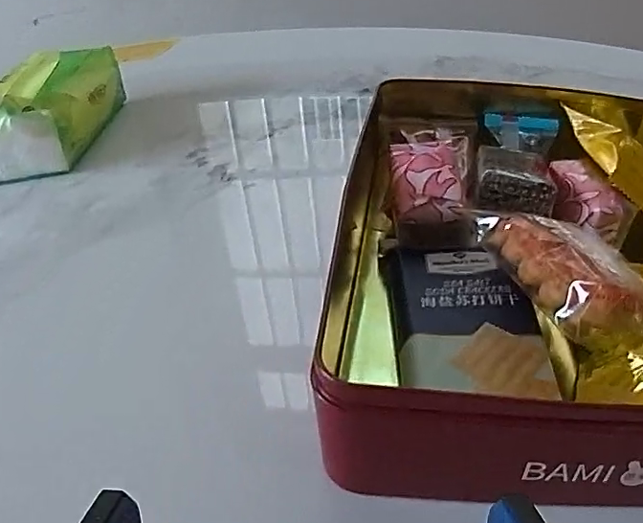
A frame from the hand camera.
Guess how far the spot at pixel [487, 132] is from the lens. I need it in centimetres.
33.5 cm

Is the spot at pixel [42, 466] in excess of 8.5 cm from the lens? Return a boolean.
true

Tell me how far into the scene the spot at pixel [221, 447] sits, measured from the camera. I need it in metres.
0.202 m

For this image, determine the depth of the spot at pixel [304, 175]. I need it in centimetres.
35.4 cm

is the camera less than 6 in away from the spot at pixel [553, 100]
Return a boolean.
false

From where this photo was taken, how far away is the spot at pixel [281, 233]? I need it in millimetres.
307 mm

